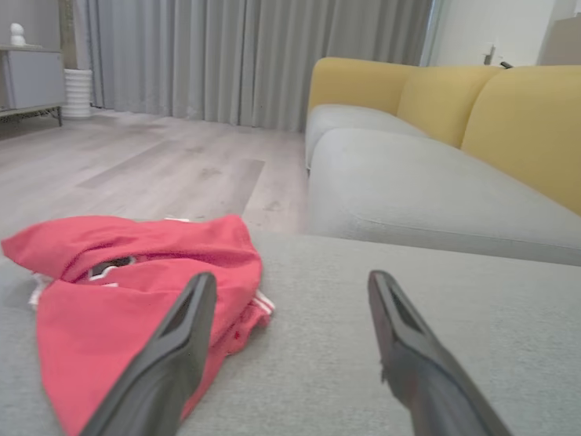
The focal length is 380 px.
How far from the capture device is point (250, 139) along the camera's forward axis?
10.169ft

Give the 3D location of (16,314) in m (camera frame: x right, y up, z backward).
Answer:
(-0.203, -0.072, -0.274)

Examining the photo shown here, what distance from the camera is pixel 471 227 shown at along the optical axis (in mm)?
668

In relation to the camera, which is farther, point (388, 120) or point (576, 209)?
point (388, 120)

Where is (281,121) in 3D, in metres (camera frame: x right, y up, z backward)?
(-0.088, 0.914, -3.737)

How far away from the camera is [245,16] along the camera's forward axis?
11.330ft

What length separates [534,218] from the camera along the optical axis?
2.366 ft

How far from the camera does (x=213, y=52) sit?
355.1 cm

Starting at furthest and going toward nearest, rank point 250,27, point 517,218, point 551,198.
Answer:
point 250,27, point 551,198, point 517,218

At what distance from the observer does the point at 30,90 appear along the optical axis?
2.334 meters

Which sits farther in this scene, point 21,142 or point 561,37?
point 21,142

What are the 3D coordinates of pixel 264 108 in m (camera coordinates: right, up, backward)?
(-0.242, 1.022, -3.703)

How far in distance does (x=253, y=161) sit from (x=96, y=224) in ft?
6.934

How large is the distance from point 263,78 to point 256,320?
3629 mm

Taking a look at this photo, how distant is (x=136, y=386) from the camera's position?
6.6cm

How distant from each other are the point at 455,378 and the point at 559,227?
787mm

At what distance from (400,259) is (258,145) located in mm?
2561

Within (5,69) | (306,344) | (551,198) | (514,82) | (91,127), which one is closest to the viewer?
(306,344)

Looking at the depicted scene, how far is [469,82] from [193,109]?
2679 mm

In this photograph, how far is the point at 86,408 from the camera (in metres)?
0.175

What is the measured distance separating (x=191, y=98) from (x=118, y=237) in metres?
3.660

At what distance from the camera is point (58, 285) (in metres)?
0.259

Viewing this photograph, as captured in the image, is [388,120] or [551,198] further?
[388,120]
